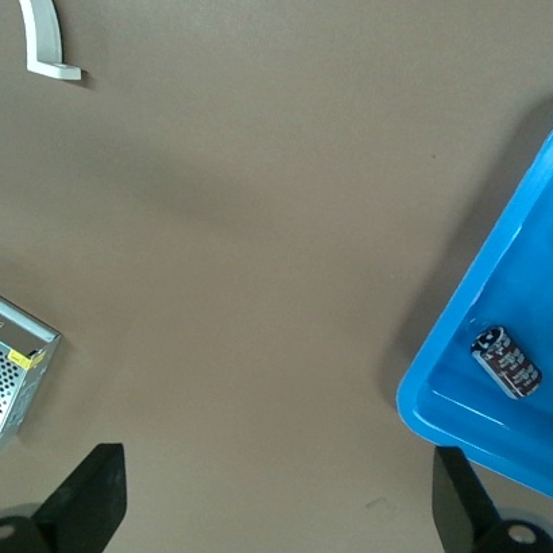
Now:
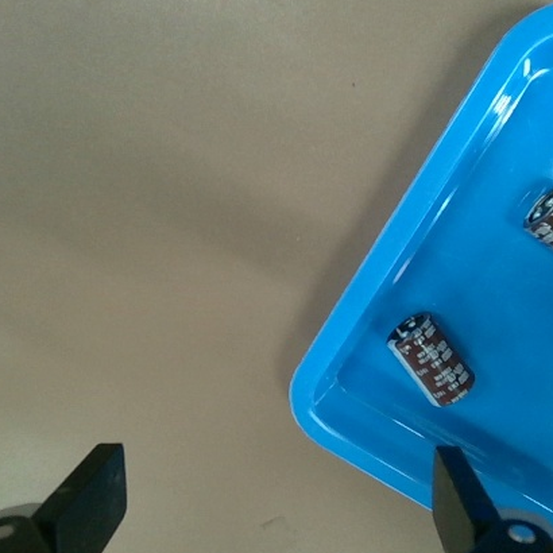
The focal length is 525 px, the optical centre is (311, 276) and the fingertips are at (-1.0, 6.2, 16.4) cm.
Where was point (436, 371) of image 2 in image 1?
[514, 372]
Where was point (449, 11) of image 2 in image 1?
[509, 97]
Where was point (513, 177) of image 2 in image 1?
out of view
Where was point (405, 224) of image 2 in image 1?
[487, 262]
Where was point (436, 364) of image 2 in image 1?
[513, 367]
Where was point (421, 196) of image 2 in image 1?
[498, 242]
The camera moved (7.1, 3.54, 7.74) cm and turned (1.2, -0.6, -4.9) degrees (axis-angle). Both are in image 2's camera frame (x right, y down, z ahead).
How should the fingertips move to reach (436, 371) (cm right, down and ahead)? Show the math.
Match in image 1: (514, 372)
Lens distortion: small
With the camera's turn undone = (514, 372) rotated by (-1.2, 0.6, 4.9) degrees = (512, 401)
Parallax in x = 512 − 436 = 76 px
Pixels from centre = 512 − 311 = 201 px
Depth = (focal length × move right − pixels from centre × move ahead) / parallax = (525 × 7.1 − 201 × 7.74) / 76 = (3727.5 − 1555.74) / 76 = 2171.76 / 76 = 28.6 cm
Right of the camera = (x − centre x) × depth / focal length = (436 − 311) × 28.6 / 525 = 6.8 cm
Down from the camera = (y − centre y) × depth / focal length = (371 − 276) × 28.6 / 525 = 5.2 cm
Offset = (right, down, depth) − fingertips = (6.8, 5.2, 28.6) − (-1.0, 6.2, 16.4) = (7.8, -1.0, 12.2) cm
If I closed now, would that point be between the fingertips? no
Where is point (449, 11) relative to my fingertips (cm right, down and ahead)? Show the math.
Match in image 1: (509, 97)
Lens distortion: small
With the camera's turn undone = (509, 97) rotated by (-1.2, 0.6, 4.9) degrees = (528, 126)
Parallax in y = 126 − 11 = 115 px
Pixels from centre = 126 − 276 = -150 px
Depth = (focal length × move down − pixels from centre × move ahead) / parallax = (525 × 3.54 − (-150) × 7.74) / 115 = (1858.5 − (-1161)) / 115 = 3019.5 / 115 = 26.3 cm
Right of the camera ≈ 7.0 cm
Down from the camera ≈ -13.4 cm
Offset = (right, down, depth) − fingertips = (7.0, -13.4, 26.3) − (-1.0, 6.2, 16.4) = (8.0, -19.6, 9.9) cm
If I closed now, would that point be between the fingertips? no
